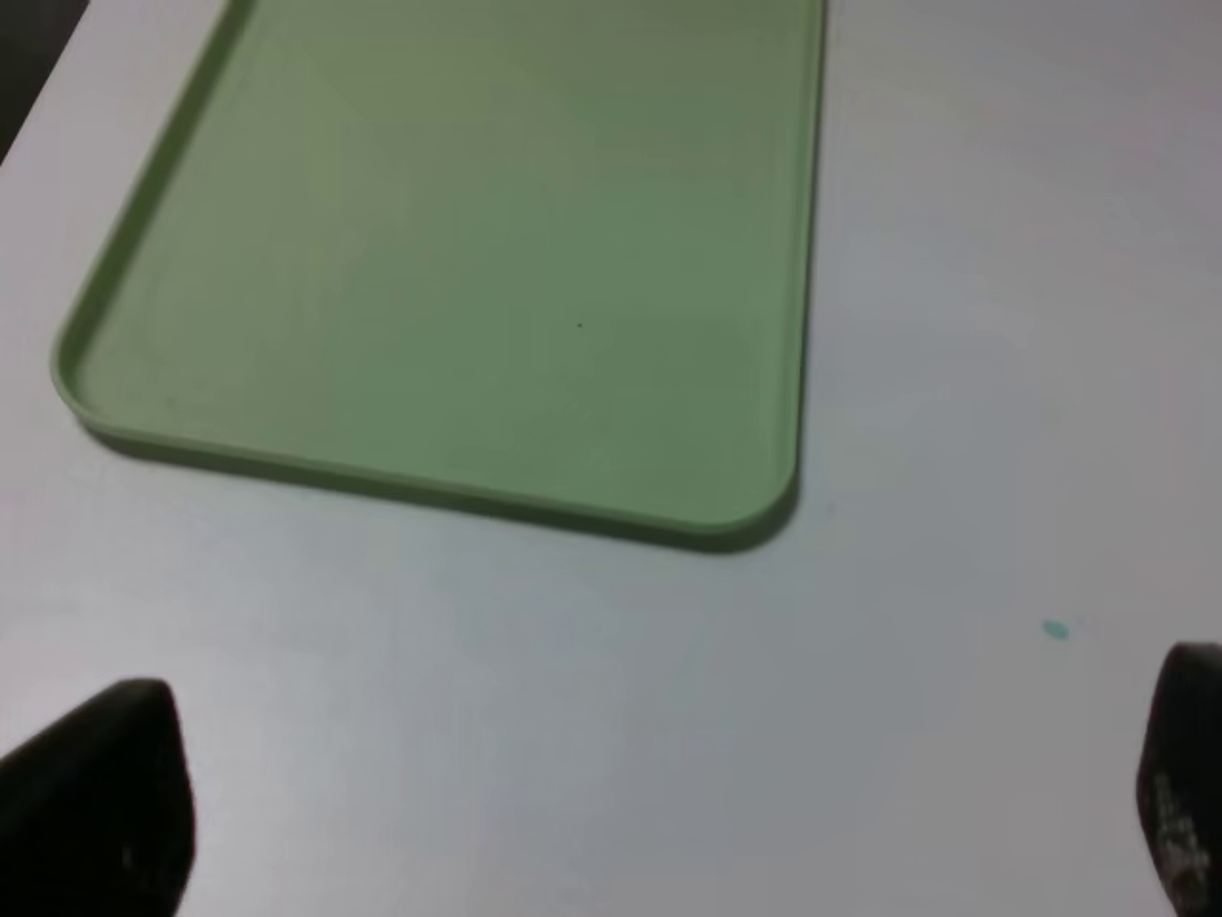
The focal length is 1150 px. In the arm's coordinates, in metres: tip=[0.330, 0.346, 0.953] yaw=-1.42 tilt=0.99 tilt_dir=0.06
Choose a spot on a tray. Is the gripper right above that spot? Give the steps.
Tray: pixel (478, 285)
Spot straight below the gripper: below the picture
Offset right in the picture: about -0.027 m
Offset up in the picture: about 0.265 m
Picture right, in the arm's axes = (cos(yaw), sin(yaw)) = (cos(-1.42), sin(-1.42)) = (0.150, -0.989)
Picture up, in the arm's axes = (-sin(yaw), cos(yaw)) = (0.989, 0.150)
Move = offset right * picture right + offset up * picture up = -0.027 * (0.150, -0.989) + 0.265 * (0.989, 0.150) = (0.258, 0.066) m
Target = tip + move = (0.330, 0.346) + (0.258, 0.066) = (0.588, 0.412) m
Length of the move = sqrt(0.258^2 + 0.066^2) = 0.266 m
Lined up (within 0.02 m)? 0.266 >= 0.02, so no
